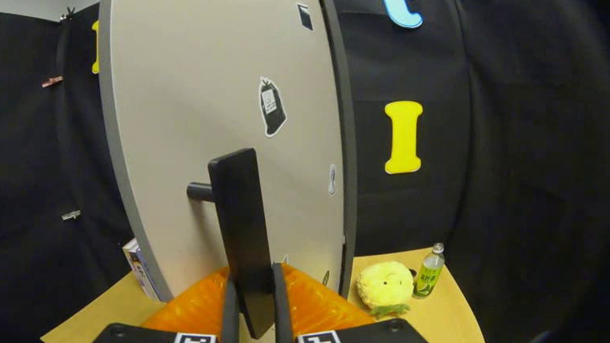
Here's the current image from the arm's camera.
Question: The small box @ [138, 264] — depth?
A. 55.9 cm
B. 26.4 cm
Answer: A.

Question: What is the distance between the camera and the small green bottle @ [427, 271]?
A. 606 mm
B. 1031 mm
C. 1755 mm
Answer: A.

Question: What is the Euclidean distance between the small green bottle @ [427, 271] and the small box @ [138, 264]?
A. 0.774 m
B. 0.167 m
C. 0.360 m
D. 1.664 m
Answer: A.

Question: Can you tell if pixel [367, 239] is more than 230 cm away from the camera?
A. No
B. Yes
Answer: A.

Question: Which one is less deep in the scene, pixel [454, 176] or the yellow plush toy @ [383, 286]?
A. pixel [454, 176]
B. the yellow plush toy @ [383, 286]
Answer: B.

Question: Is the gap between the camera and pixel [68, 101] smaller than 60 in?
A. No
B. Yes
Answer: B.

